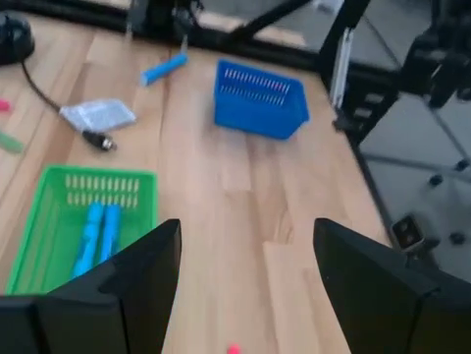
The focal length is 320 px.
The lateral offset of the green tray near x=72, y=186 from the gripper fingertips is 17.1 cm left.
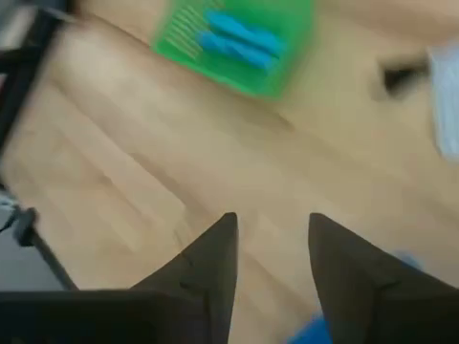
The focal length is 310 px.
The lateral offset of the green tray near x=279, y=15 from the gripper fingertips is 2.5 cm right.
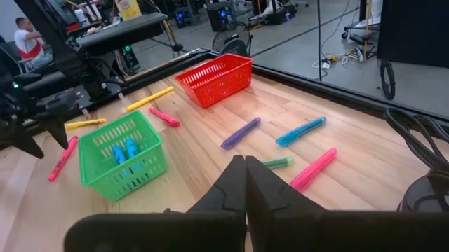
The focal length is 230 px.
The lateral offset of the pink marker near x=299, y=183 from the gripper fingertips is 7.8 cm right.
